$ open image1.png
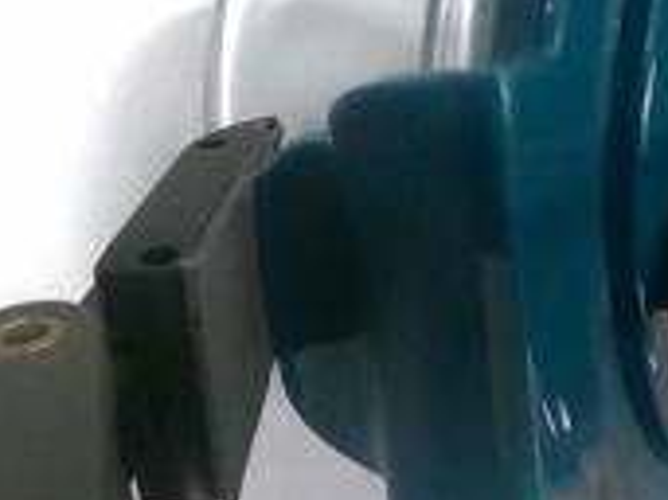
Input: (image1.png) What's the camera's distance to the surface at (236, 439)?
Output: 3.4 inches
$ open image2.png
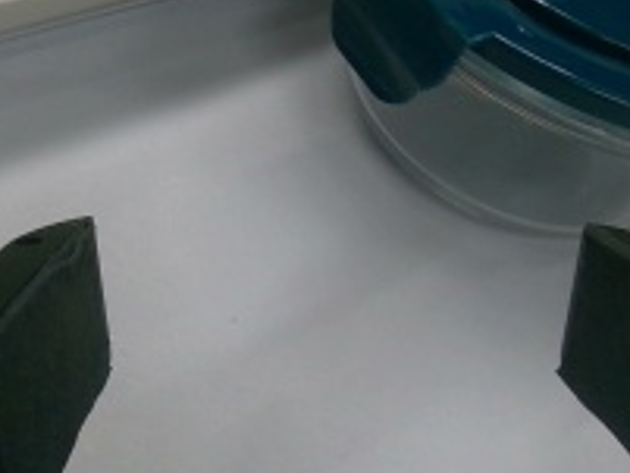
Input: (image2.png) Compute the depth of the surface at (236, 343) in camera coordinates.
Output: 6.6 inches
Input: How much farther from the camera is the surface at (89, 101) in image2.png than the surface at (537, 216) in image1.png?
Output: 4.6 inches
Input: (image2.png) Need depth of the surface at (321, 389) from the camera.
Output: 6.6 inches
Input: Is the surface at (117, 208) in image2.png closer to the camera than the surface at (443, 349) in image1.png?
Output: no
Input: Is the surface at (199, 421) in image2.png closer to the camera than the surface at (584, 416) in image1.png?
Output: no
